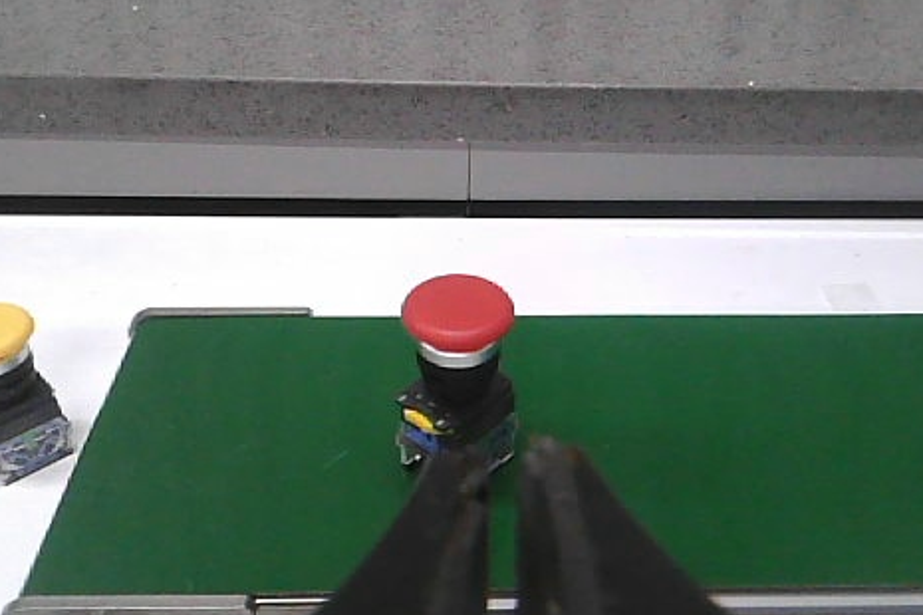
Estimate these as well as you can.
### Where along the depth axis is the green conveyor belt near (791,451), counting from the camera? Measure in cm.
37.8 centimetres

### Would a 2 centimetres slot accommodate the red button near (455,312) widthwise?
no

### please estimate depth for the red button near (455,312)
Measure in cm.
33.2 centimetres

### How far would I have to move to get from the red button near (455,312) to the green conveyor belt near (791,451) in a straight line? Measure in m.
0.147 metres

